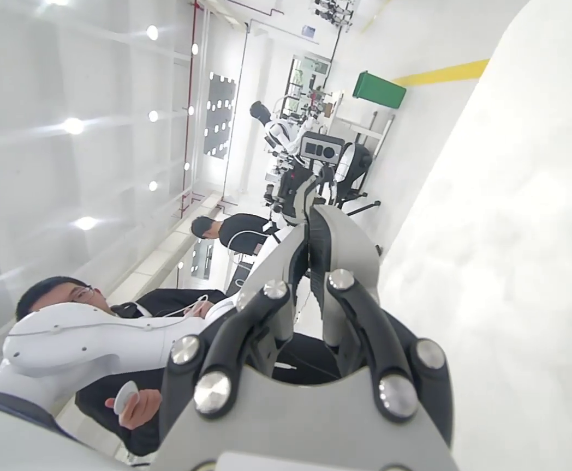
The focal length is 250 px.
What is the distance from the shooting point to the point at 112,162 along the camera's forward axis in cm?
493.1

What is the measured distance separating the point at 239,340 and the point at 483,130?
463 millimetres

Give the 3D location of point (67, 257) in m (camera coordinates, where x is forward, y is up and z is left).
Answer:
(4.700, -0.362, 3.797)

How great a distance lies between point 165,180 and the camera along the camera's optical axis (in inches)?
256.06

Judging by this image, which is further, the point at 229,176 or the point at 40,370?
the point at 229,176

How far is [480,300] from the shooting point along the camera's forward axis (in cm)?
29.1

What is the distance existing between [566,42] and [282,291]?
1.479 feet

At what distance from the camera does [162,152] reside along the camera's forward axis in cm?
610.4

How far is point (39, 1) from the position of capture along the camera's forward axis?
317.4 centimetres

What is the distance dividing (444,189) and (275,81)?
746.9 centimetres

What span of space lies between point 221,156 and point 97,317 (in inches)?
291.10

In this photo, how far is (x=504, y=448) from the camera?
0.23m

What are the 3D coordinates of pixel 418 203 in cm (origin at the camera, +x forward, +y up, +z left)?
(46.6, 6.7, -27.2)

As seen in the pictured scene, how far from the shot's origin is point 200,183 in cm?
750.7

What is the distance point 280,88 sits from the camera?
6.57m

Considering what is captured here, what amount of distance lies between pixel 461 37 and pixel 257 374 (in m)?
2.44

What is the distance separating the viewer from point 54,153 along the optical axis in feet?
12.98

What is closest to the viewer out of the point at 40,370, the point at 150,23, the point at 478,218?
the point at 478,218

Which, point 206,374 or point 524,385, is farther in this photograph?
point 524,385

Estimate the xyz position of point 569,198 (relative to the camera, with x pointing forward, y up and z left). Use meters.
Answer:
(0.216, 0.037, -0.284)

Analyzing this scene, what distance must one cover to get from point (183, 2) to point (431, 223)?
7632 mm

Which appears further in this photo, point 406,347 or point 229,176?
point 229,176

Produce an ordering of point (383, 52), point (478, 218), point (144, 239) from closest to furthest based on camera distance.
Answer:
point (478, 218) → point (383, 52) → point (144, 239)
